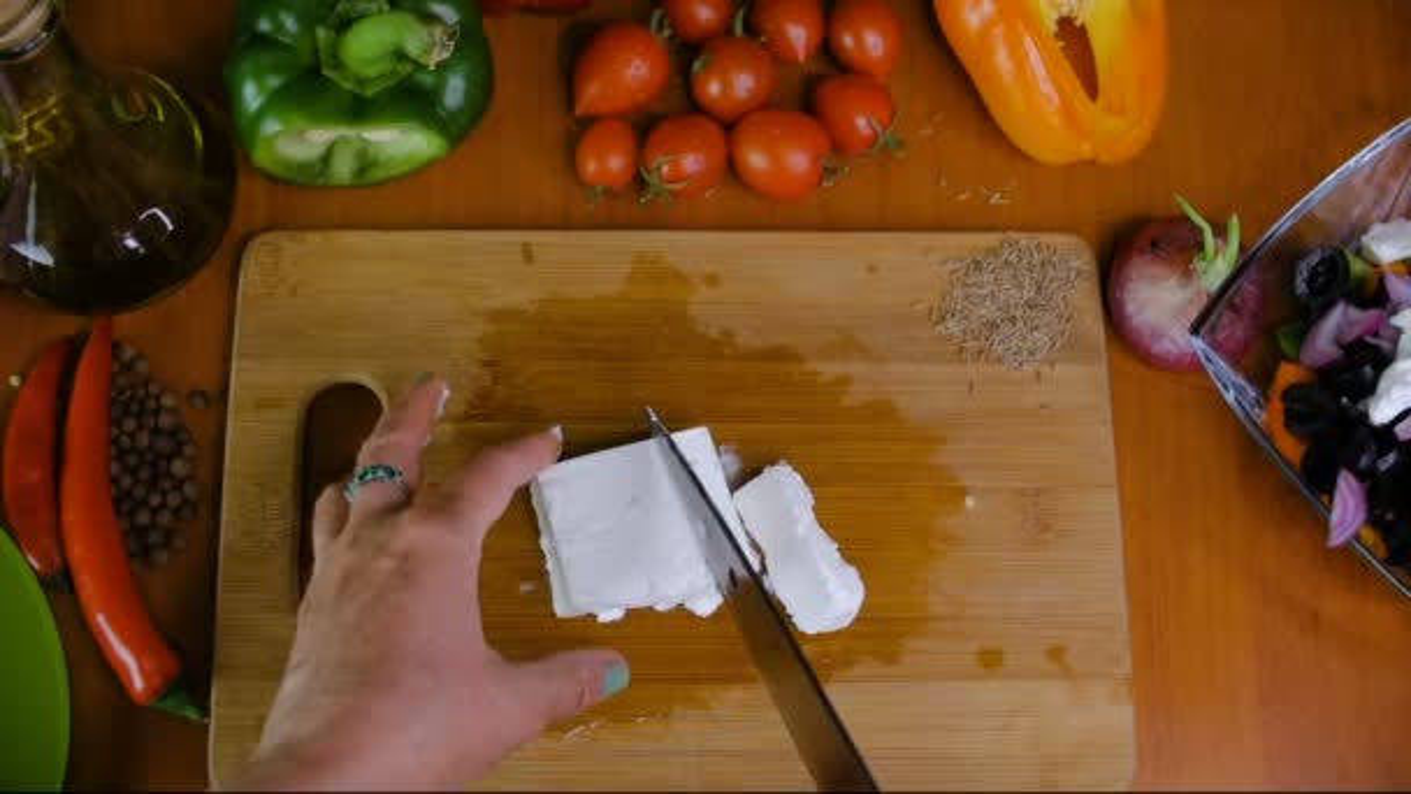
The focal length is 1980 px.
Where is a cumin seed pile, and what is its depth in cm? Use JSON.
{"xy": [1010, 302], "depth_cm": 69.9}
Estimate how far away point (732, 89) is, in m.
0.70
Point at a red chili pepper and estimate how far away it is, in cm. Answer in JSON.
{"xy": [103, 542], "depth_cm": 65.5}
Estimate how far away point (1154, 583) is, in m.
0.69
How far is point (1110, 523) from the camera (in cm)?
68.9
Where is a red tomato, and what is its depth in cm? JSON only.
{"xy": [620, 70], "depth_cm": 69.4}
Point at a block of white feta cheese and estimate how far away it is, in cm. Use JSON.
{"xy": [630, 530], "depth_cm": 65.8}
